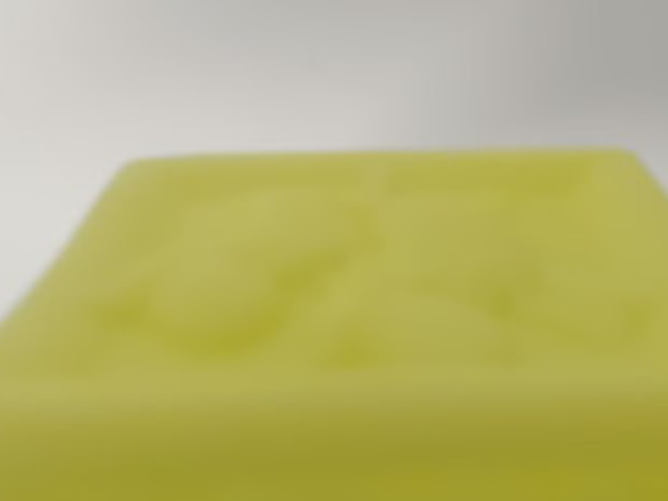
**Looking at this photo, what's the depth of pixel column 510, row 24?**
21.4 centimetres

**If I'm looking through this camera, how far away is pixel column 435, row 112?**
22.1 centimetres

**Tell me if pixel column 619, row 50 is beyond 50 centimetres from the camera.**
Nope

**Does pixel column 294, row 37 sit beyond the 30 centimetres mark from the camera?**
Nope

